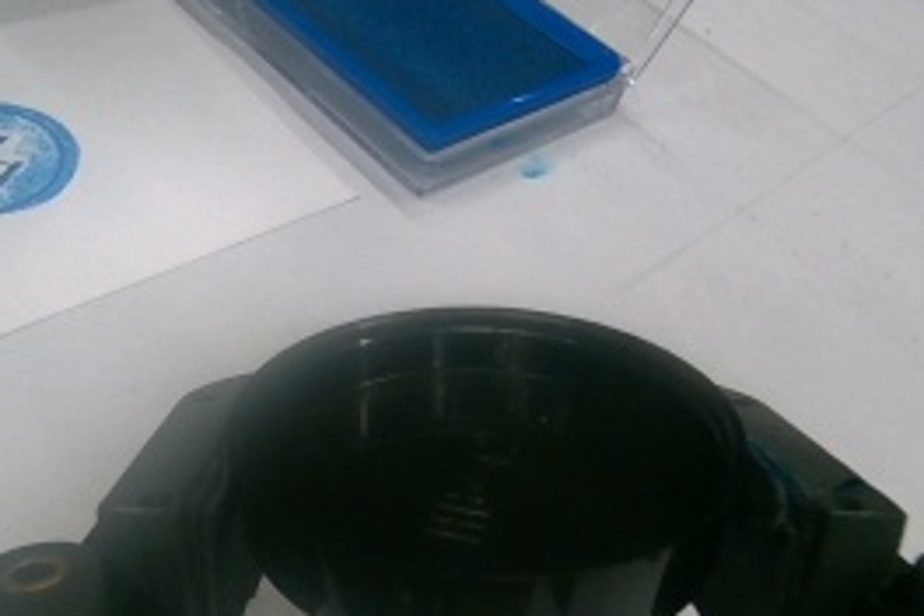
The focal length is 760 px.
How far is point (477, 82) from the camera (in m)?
0.216
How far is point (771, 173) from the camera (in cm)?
24.3
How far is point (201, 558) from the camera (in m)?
0.072
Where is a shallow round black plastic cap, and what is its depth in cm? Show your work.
Location: (488, 453)
Edges: (233, 462), (727, 512)
Size in pixels = √((727 - 233)² + (512 - 462)²) = 497 px
Physical size ≈ 5.1 cm
Distance from the camera = focal length × physical size / size in pixels = 760 × 5.1 / 497 = 7.8 cm
